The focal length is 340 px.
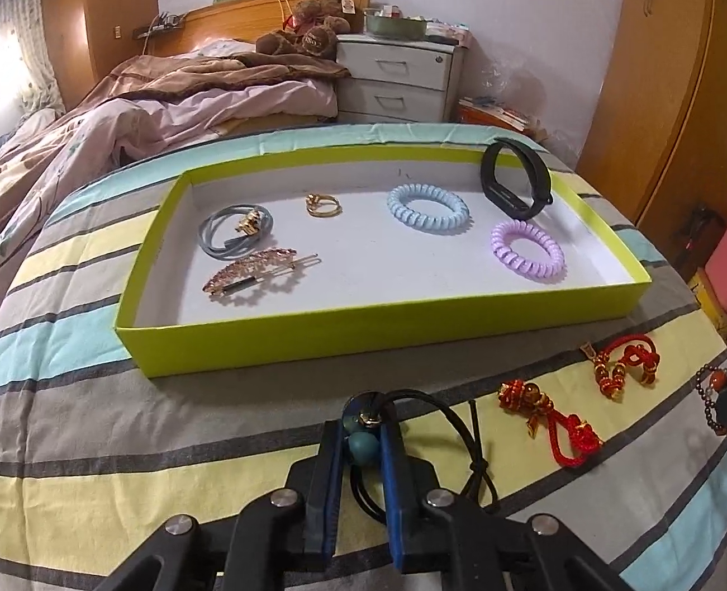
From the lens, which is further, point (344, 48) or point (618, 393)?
point (344, 48)

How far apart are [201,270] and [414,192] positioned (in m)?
0.15

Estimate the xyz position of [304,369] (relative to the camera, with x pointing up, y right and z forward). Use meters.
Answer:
(-0.031, -0.025, 0.142)

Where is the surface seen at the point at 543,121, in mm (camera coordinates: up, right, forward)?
(824, 802, 1265)

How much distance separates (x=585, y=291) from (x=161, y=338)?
188 millimetres

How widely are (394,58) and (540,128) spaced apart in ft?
2.44

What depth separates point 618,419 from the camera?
0.13 m

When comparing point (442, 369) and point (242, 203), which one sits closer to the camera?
point (442, 369)

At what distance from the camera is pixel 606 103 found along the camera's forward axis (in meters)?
0.97

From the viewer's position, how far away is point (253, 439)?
11.9 cm

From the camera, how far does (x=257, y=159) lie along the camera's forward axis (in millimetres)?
222

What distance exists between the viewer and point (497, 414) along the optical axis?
13.1cm

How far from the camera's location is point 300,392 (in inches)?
5.29

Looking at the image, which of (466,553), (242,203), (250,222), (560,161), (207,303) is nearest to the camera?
(466,553)

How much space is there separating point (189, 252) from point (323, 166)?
0.361 ft

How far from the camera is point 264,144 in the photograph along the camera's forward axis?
0.31 m

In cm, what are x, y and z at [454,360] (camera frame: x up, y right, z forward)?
(-2.9, 4.1, 14.9)

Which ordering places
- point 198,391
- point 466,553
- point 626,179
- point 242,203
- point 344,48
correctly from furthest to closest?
point 344,48 > point 626,179 > point 242,203 > point 198,391 > point 466,553

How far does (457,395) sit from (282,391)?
7.3 centimetres

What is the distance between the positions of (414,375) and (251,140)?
0.964 ft

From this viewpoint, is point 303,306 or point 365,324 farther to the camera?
point 303,306

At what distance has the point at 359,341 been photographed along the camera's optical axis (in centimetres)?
14.0

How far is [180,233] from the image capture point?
19.6 cm
